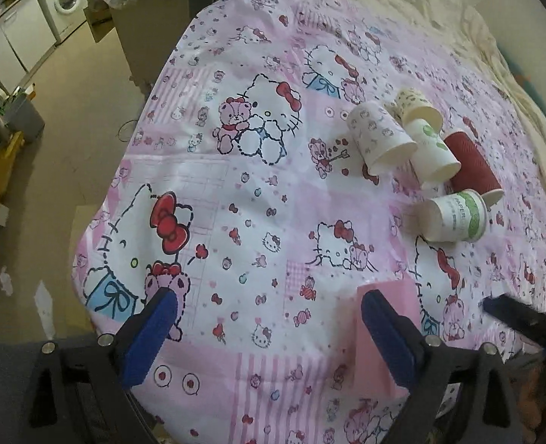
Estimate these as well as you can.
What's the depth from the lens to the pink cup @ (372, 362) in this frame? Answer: roughly 14.7 centimetres
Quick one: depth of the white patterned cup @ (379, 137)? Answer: roughly 21.7 centimetres
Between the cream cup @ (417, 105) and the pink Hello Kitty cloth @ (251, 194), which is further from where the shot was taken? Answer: the cream cup
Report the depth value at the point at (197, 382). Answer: roughly 13.9 centimetres
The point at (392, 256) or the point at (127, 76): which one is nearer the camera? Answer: the point at (392, 256)
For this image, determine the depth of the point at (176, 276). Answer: roughly 17.2 centimetres
